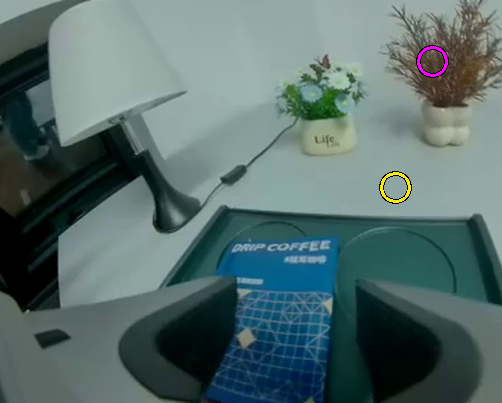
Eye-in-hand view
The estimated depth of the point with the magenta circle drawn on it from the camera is 8 in.
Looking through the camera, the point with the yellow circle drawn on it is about 10 in away.
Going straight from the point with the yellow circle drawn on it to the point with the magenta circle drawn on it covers 9 in.
